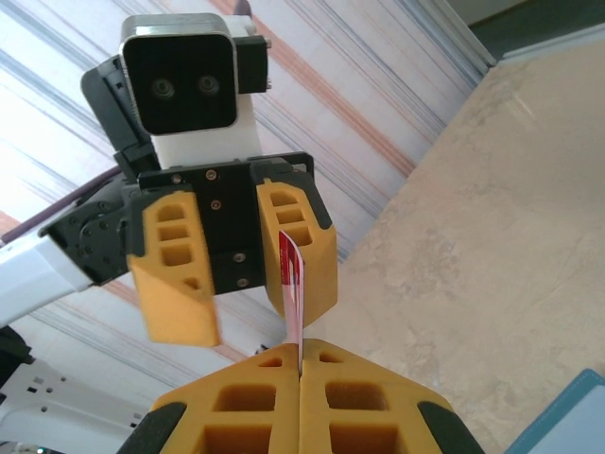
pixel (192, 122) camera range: 16.5 centimeters
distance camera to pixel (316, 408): 6.2 centimeters
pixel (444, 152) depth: 65.0 centimeters
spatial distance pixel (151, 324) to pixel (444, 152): 62.5 centimeters
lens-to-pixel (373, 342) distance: 50.5 centimeters
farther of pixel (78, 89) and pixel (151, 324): pixel (78, 89)
